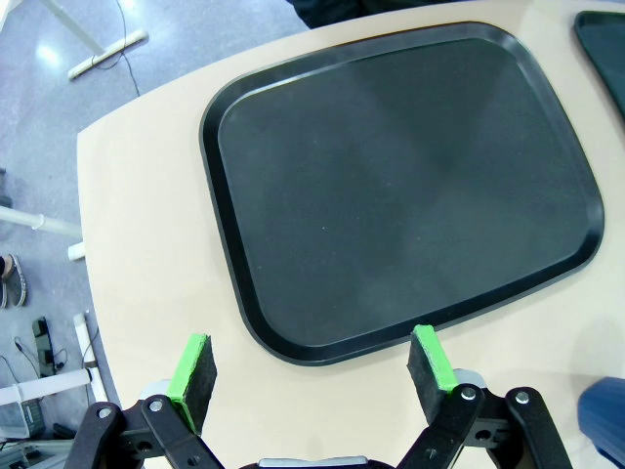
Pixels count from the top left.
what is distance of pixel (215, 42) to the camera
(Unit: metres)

Depth: 1.363 metres.

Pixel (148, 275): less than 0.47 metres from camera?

yes

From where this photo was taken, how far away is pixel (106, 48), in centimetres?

Pixel (106, 48) sits about 141.1 centimetres away.

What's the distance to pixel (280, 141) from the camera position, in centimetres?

Its depth is about 30.2 centimetres.

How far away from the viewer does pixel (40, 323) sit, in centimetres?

Pixel (40, 323) sits about 122.6 centimetres away.

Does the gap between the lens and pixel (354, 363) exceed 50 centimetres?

no

